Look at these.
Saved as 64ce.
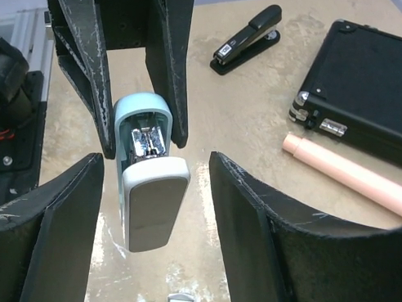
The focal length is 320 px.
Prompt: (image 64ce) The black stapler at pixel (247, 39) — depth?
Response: Approximately 21.7 inches

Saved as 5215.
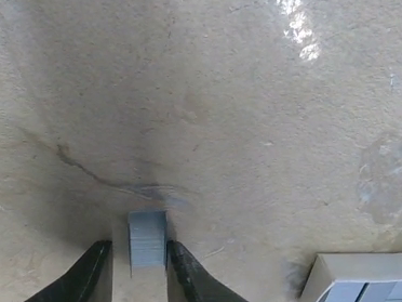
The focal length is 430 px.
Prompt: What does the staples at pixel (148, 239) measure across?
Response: Approximately 0.5 inches

